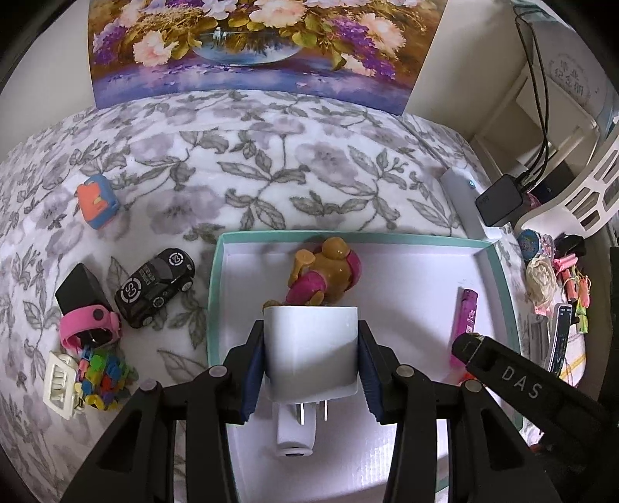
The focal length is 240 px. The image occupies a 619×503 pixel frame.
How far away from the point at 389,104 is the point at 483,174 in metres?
0.225

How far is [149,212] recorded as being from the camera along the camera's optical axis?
0.612 feet

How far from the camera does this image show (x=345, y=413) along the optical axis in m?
0.152

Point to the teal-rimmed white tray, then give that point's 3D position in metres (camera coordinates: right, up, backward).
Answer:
[217, 279], at (-0.062, -0.009, -0.153)

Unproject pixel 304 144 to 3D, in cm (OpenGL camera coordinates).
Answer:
(-0.5, 14.5, -25.7)

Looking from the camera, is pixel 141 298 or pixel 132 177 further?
pixel 132 177

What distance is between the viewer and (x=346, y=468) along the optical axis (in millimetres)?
132

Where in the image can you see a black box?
[80,288]

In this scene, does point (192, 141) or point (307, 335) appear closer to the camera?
point (307, 335)

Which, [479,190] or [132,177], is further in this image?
[479,190]

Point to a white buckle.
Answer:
(60, 379)

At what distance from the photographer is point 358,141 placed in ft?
0.894

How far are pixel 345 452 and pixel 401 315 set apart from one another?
0.125 meters

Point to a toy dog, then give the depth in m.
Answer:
(327, 277), 0.156 m

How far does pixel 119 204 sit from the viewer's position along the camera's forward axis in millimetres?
181

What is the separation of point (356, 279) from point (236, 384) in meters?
0.118

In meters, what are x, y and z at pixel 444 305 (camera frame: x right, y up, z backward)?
(0.135, -0.039, -0.206)

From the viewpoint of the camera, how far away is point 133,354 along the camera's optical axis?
139 mm

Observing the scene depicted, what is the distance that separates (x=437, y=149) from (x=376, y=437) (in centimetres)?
41.9

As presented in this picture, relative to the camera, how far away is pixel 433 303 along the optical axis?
203mm

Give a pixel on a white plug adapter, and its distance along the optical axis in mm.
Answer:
(312,348), 93 mm

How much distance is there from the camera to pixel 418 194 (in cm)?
26.3

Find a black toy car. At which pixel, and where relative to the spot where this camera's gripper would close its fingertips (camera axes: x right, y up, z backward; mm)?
(155, 286), offset (-108, 20, -11)
